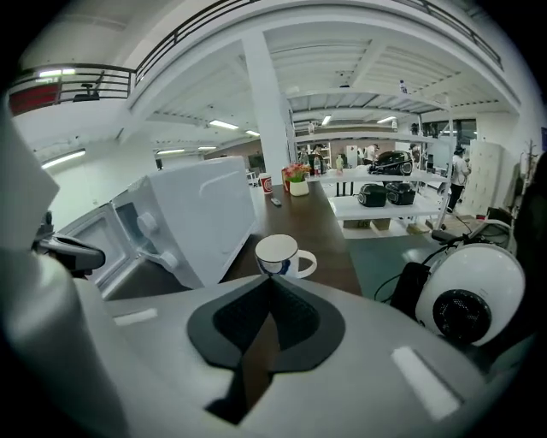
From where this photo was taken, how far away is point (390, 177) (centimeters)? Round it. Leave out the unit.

96

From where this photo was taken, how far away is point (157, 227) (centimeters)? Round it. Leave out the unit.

15

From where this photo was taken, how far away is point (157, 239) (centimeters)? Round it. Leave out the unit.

17

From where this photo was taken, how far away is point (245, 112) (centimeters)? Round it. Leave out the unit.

311

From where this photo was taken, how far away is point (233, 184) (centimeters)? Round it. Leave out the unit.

32

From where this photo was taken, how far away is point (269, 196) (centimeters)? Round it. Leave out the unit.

82

